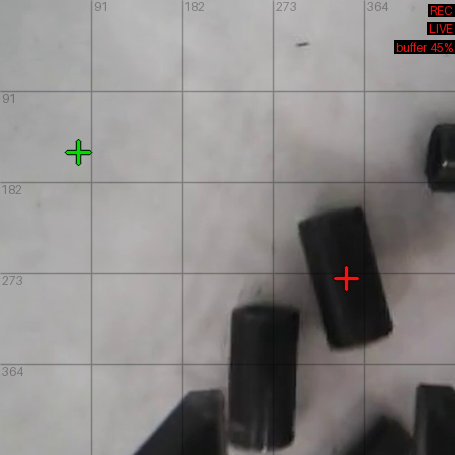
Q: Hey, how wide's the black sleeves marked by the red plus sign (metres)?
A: 0.017
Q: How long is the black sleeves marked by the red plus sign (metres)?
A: 0.035
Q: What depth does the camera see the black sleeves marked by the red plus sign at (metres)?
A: 0.173
